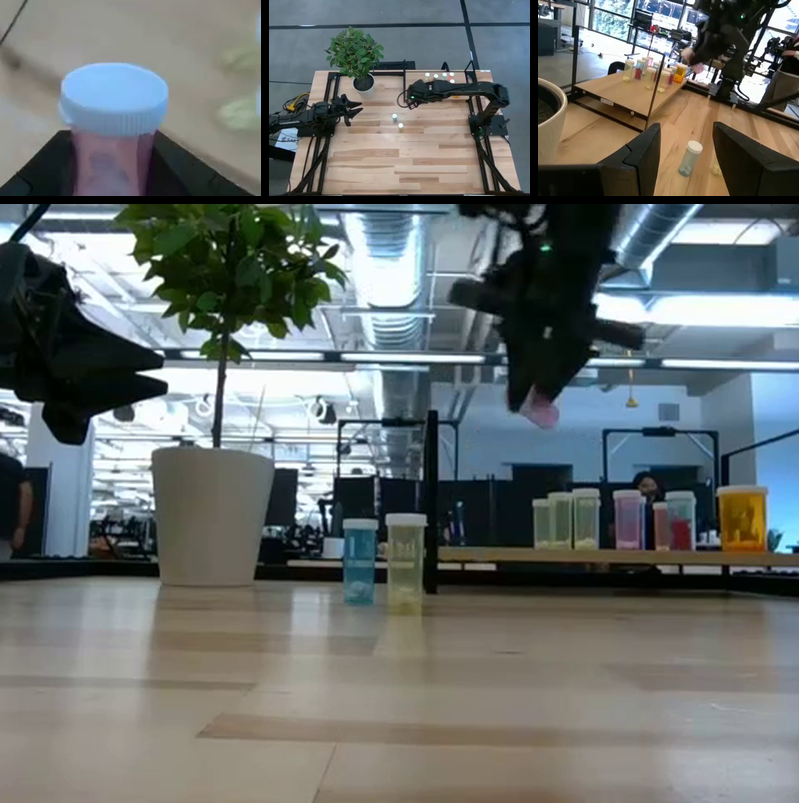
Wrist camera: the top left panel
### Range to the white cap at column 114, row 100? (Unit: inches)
approximately 3.4 inches

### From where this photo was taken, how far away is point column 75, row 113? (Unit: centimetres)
approximately 8.5 centimetres

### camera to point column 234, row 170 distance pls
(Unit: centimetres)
approximately 25.2 centimetres

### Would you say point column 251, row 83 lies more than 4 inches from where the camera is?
yep

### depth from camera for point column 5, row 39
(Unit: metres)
approximately 0.272 metres

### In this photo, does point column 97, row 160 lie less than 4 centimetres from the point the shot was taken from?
nope

